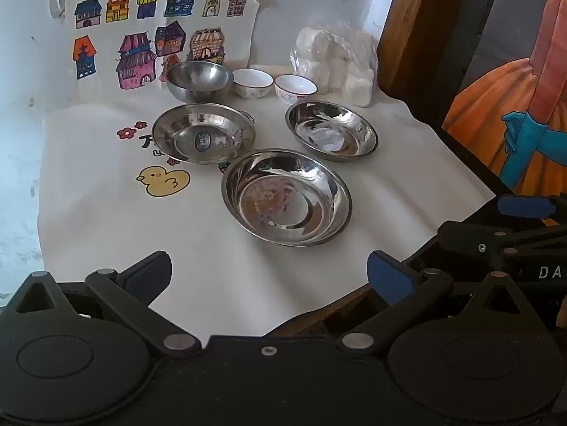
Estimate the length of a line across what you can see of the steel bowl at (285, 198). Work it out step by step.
Actual span ≈ 16.6 cm
Edge pixels: (227, 168), (344, 227)
Span in pixels = √((344 - 227)² + (227 - 168)²) = 131 px
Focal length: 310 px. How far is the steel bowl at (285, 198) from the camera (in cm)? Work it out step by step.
Depth = focal length × actual span / span in pixels = 310 × 16.6 / 131 = 39.3 cm
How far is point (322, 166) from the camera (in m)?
0.43
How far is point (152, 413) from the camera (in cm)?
3.7
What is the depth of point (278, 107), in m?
0.58
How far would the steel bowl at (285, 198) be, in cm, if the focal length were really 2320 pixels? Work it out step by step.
Depth = focal length × actual span / span in pixels = 2320 × 16.6 / 131 = 294.0 cm
